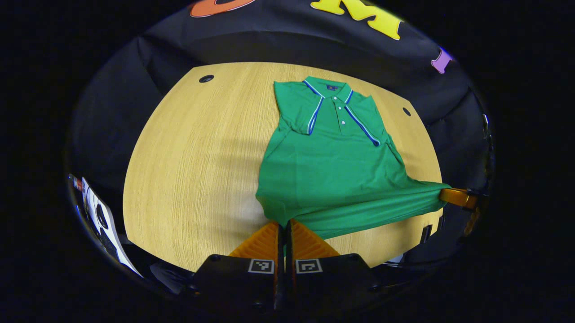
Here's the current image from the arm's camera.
Quick one: depth of point x=222, y=100?
1) 0.168 metres
2) 0.278 metres
2
For the log: distance between point x=282, y=109 and point x=224, y=89?
1) 0.345 metres
2) 0.689 metres
3) 0.173 metres
4) 0.087 metres
3
Say the depth of point x=285, y=116.
1) 0.489 metres
2) 0.260 metres
3) 0.139 metres
4) 0.919 metres
2
